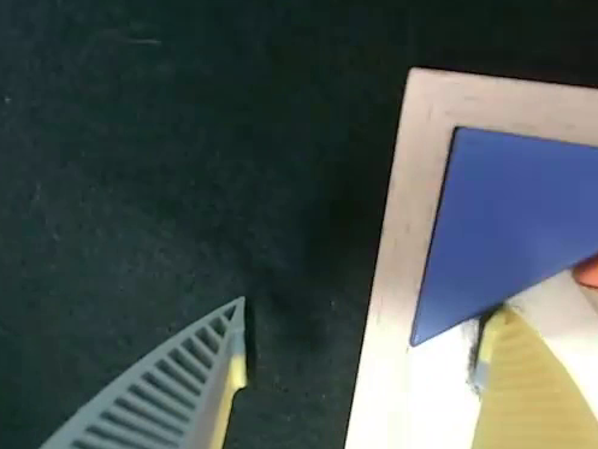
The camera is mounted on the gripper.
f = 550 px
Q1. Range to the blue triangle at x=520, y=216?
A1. approximately 4.3 in

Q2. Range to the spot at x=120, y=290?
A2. approximately 5.6 in

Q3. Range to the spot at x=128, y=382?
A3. approximately 3.8 in

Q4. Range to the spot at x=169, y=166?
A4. approximately 5.1 in

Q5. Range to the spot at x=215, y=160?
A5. approximately 5.0 in

